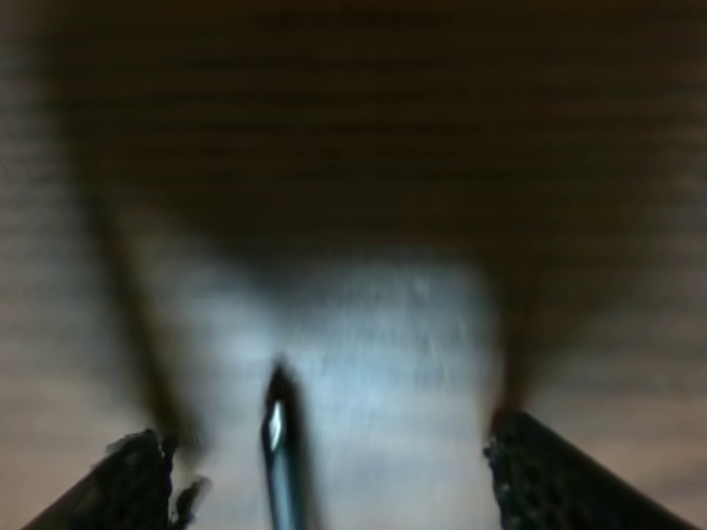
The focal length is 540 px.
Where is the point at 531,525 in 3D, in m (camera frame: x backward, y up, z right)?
(-0.068, -0.033, 0.022)

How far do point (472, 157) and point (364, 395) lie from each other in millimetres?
44

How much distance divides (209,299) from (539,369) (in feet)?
0.181

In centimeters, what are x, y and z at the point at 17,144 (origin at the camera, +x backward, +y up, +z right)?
(-6.8, 1.6, -4.4)

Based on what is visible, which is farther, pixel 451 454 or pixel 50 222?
pixel 451 454

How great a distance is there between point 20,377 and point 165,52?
60mm

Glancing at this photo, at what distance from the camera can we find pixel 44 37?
0.204ft

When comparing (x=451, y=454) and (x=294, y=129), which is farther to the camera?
(x=451, y=454)

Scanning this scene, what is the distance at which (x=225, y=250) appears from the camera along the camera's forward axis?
0.078 metres

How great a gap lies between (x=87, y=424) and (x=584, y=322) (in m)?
0.086

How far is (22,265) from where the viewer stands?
7.7 cm

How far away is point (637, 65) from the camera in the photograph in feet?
0.224

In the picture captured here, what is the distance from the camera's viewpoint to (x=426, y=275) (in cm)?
8.1

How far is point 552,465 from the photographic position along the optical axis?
0.253 feet

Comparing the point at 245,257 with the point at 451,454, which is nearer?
the point at 245,257

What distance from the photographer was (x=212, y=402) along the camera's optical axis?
9.2 cm

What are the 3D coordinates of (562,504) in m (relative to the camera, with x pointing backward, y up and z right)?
(-0.073, -0.032, 0.028)

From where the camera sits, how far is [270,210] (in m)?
0.075

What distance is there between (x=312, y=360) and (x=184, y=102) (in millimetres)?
44

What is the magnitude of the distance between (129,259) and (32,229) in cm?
1.4

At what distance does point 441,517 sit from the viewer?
11.0 centimetres
